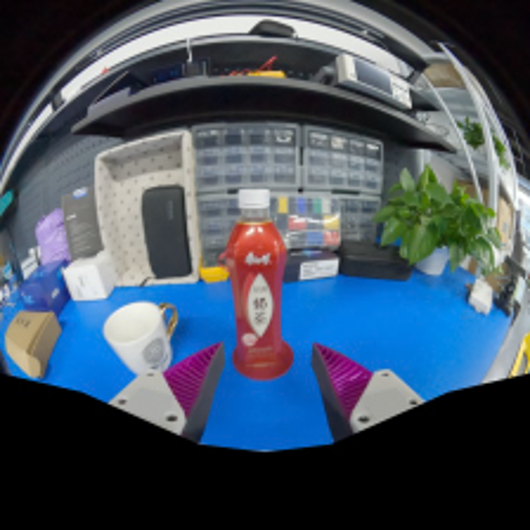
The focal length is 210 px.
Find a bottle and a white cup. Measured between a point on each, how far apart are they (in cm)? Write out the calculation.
Bottle: pixel (254, 254), depth ~ 20.9 cm
White cup: pixel (150, 344), depth ~ 20.1 cm
Gap in the image plane ~ 16.2 cm
Depth gap = 20.9 - 20.1 = 0.8 cm
Straight-line distance = sqrt(gap in the image plane**2 + depth gap**2) = sqrt(16.2**2 + 0.8**2) = 16.2 cm
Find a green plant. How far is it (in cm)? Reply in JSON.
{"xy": [427, 218], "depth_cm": 35.3}
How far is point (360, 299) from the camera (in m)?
0.406
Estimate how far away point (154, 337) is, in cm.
20.7
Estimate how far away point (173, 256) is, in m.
0.440
